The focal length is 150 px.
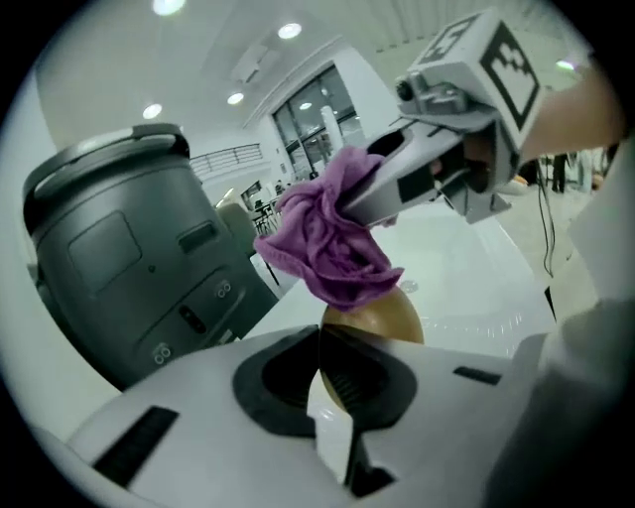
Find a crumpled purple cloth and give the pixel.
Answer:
(331, 242)

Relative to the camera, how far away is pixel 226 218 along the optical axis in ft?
2.905

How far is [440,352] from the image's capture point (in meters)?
0.046

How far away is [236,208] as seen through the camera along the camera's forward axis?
930 mm

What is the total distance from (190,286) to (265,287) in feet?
0.898

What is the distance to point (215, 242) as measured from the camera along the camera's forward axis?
1.240ft

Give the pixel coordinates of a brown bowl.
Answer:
[383, 315]

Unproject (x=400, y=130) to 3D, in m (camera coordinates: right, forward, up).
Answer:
(0.068, 0.094, 0.101)

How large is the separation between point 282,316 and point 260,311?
24.0cm

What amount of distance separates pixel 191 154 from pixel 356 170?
5689 mm

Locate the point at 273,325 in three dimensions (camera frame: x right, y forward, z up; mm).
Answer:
(-84, 256, -138)

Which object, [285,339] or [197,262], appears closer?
[285,339]

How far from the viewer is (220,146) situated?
12.785 feet

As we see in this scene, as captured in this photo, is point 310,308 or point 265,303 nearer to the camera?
point 310,308

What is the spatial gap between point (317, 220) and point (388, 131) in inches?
4.24

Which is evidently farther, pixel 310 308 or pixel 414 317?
pixel 310 308

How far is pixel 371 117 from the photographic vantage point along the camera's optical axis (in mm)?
2979

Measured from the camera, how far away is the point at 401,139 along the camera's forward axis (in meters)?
0.100

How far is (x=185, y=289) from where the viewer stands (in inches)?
11.02
